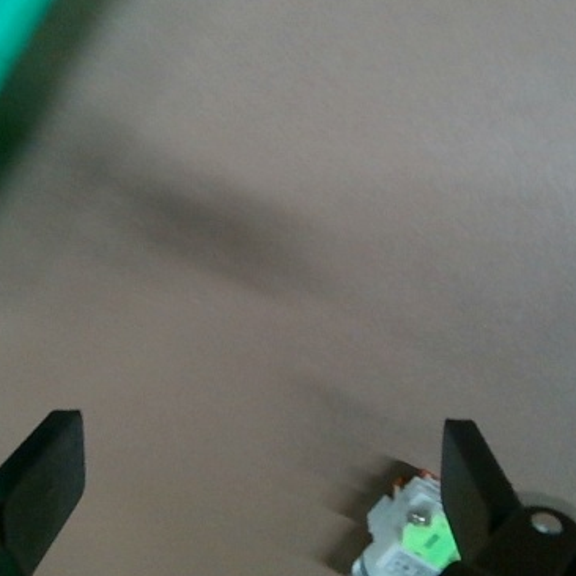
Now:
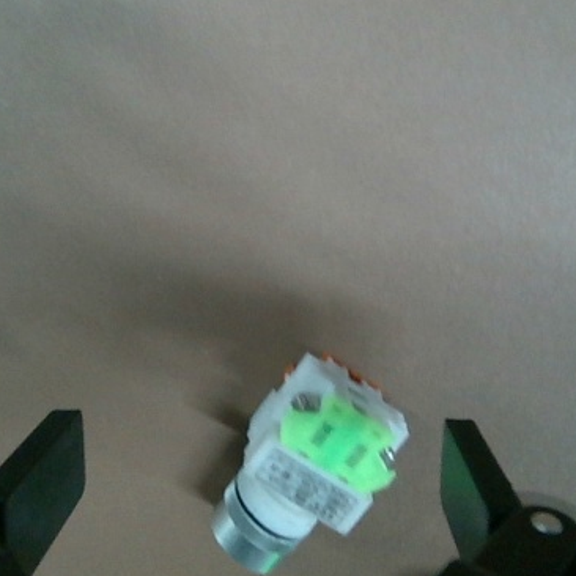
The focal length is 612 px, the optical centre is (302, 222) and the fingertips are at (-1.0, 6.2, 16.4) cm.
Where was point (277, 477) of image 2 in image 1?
[399, 569]
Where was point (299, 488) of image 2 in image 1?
out of view
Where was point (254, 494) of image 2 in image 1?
out of view
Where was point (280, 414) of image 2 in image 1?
[399, 523]
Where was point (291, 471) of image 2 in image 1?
[409, 565]
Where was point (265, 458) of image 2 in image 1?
[391, 557]
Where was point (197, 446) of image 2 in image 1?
[325, 530]
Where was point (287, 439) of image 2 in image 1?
[407, 544]
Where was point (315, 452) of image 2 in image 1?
[426, 552]
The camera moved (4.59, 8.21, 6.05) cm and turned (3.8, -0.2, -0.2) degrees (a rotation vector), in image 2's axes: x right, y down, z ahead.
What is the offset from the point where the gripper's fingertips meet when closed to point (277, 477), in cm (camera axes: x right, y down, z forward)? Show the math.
Same point in image 1: (399, 569)
Lens distortion: small
Without the rotation = (399, 569) rotated by (-3.8, 0.2, 0.2) degrees = (404, 625)
Parallax in y = 625 - 477 = 148 px
Pixels from centre = 625 - 222 = 403 px
Depth = (focal length * move down - pixels from centre * move ahead) / parallax = (612 * 8.21 - 403 * 6.05) / 148 = (5024.52 - 2438.15) / 148 = 2586.37 / 148 = 17.5 cm
Right of the camera = (x - centre x) * depth / focal length = (277 - 302) * 17.5 / 612 = -0.7 cm
Down from the camera = (y - centre y) * depth / focal length = (477 - 222) * 17.5 / 612 = 7.3 cm
From the fingertips = (right, down, depth) - fingertips = (-0.7, 7.3, 17.5) - (-1.0, 6.2, 16.4) = (0.3, 1.1, 1.1) cm
Would the fingertips close on that exact spot? maybe
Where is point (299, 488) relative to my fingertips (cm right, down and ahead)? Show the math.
Same point in image 1: out of view, so can't triangulate
Depth ~ 17.2 cm
Right of the camera = (x - centre x) * depth / focal length = (299 - 302) * 17.2 / 612 = -0.1 cm
Down from the camera = (y - centre y) * depth / focal length = (488 - 222) * 17.2 / 612 = 7.5 cm
From the fingertips = (right, down, depth) - fingertips = (-0.1, 7.5, 17.2) - (-1.0, 6.2, 16.4) = (0.9, 1.3, 0.8) cm
Would the fingertips close on that exact spot? maybe
